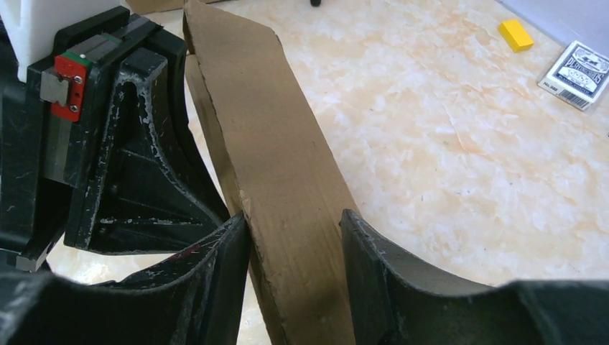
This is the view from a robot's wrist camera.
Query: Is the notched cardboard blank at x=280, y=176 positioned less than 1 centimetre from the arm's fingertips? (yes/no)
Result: no
